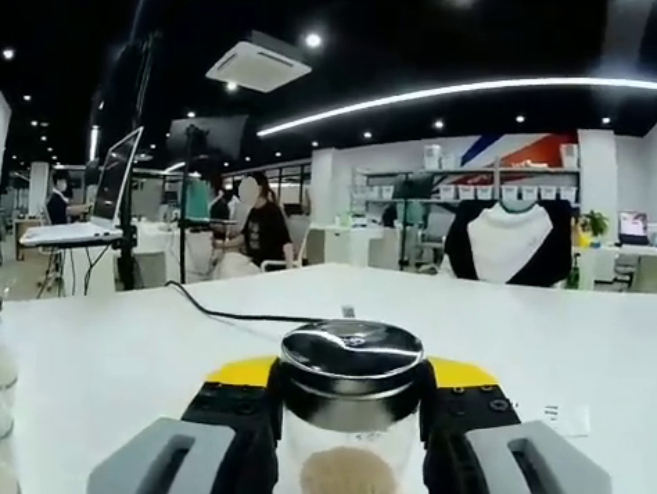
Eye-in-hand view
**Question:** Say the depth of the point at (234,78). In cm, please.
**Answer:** 292.2 centimetres

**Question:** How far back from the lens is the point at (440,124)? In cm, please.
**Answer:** 475.3 centimetres

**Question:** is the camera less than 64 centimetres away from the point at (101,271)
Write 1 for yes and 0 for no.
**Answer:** 0

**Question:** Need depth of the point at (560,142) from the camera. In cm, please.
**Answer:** 338.6 centimetres

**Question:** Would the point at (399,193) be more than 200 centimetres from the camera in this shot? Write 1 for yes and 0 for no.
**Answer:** 1

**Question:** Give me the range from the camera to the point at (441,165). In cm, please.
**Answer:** 479.5 centimetres

